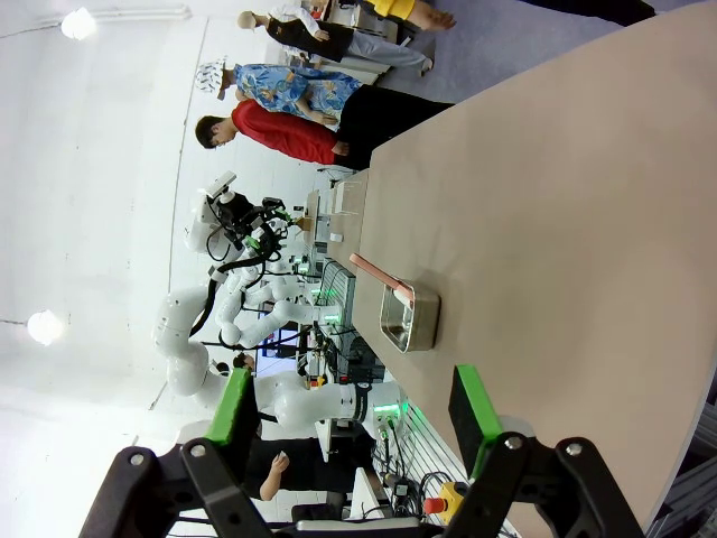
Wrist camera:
| depth to pixel (124, 79) (m) | 3.56 |
| Euclidean pixel (124, 79)–pixel (137, 248) (m) | 1.91 |
| distance from pixel (621, 159) to pixel (73, 94) (m) | 5.05 |
| farther of pixel (621, 159) and pixel (127, 423) | pixel (127, 423) |
| pixel (639, 280) depth value (m) | 0.31 |
| farther-by pixel (137, 248) vs pixel (660, 414) (m) | 3.59 |
| spatial distance pixel (660, 414) to pixel (127, 423) (m) | 4.36 |
| range to pixel (73, 94) (m) | 3.41 |
